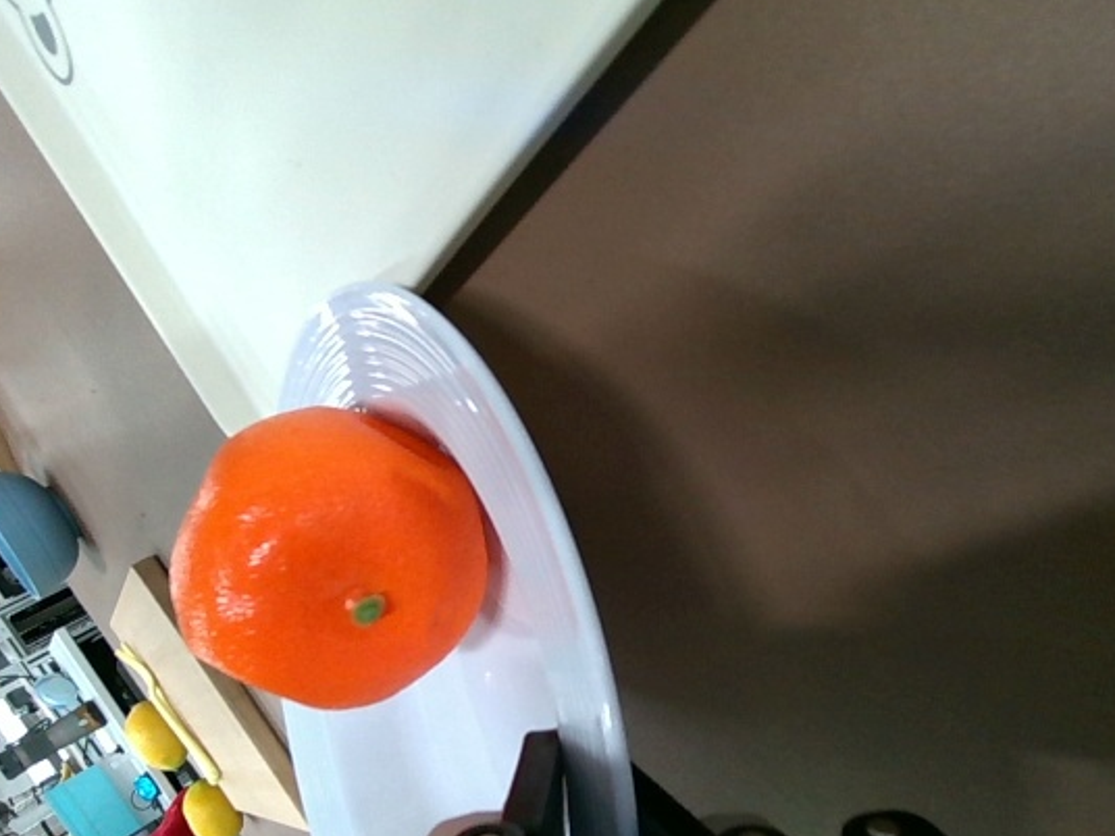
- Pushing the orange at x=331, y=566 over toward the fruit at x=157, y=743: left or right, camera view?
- left
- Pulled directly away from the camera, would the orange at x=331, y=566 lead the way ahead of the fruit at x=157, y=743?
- no
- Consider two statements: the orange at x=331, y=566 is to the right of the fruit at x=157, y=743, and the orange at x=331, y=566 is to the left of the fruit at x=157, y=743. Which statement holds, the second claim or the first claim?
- the first claim
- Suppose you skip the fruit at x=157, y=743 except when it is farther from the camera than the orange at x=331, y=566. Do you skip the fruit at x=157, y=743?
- no
